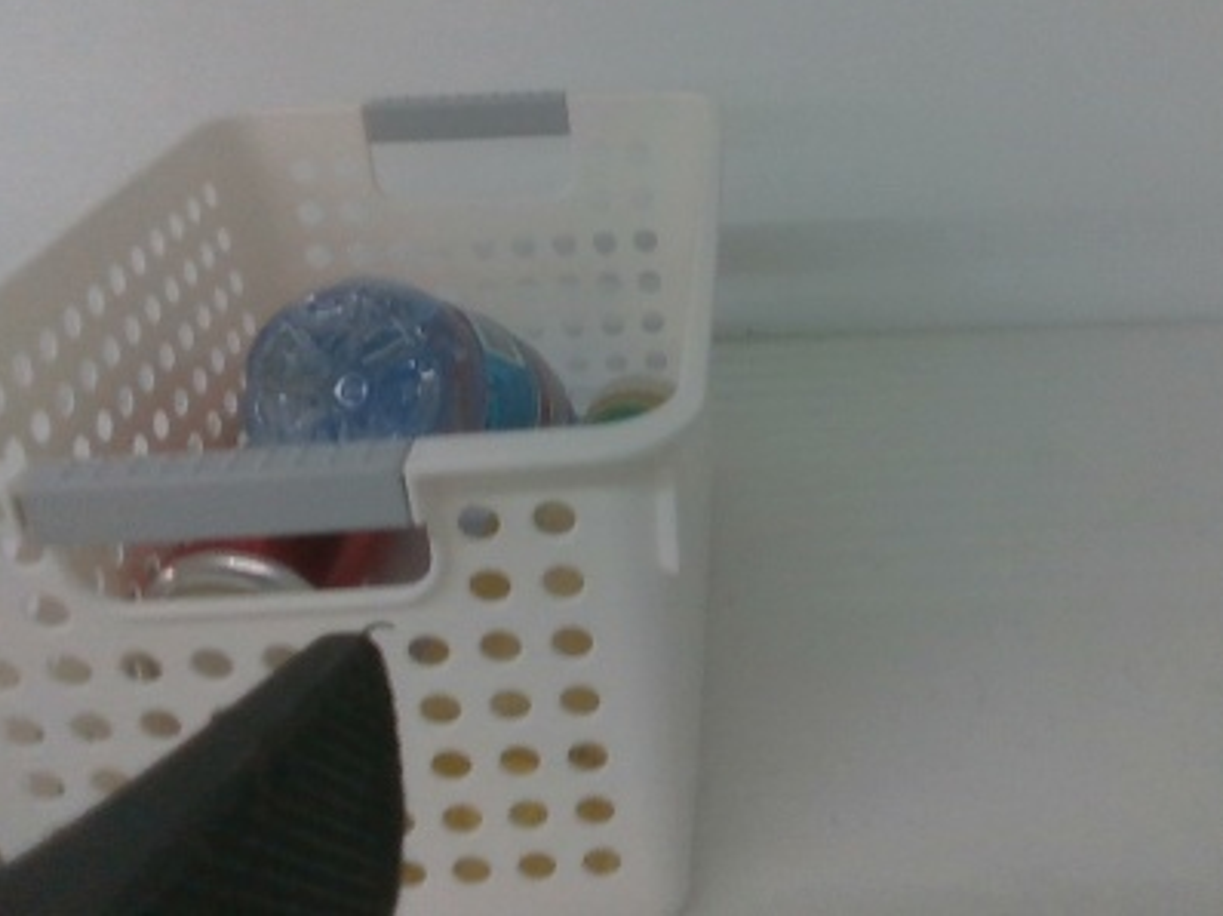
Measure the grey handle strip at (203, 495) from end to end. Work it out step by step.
Physical size ≈ 7.1 cm
Edge pixels: (17, 507), (403, 484)
Size in the image = sqrt((403 - 17)^2 + (507 - 484)^2) = 387 px
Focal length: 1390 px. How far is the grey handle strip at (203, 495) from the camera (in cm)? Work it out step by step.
Depth = focal length * physical size / size in the image = 1390 * 7.1 / 387 = 25.5 cm
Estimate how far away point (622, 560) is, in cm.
27.2
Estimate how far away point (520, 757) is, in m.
0.31
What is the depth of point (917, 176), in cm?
60.8
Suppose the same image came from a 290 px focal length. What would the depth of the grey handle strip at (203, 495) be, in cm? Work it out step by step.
Depth = focal length * physical size / size in the image = 290 * 7.1 / 387 = 5.3 cm
